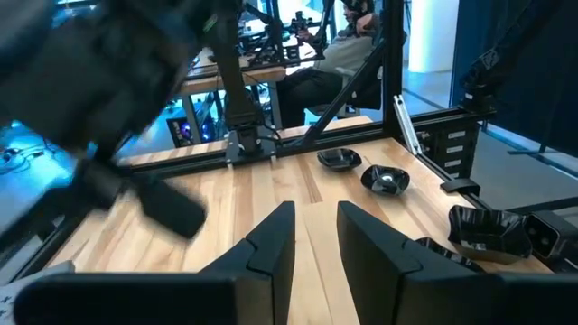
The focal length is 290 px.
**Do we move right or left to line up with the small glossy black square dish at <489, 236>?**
right

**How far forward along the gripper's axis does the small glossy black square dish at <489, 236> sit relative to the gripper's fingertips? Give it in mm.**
253

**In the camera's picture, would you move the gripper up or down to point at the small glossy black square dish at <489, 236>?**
down

